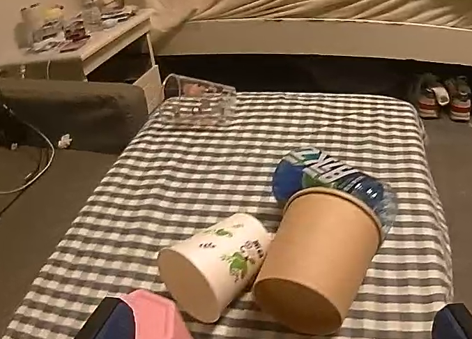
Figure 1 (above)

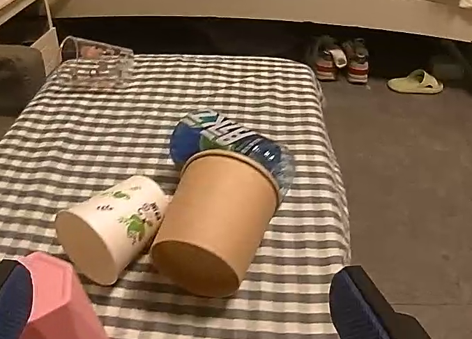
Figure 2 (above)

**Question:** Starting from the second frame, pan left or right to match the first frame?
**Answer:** left

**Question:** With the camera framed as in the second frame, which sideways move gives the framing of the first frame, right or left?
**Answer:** left

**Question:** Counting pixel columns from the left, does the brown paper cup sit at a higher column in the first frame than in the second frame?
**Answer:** yes

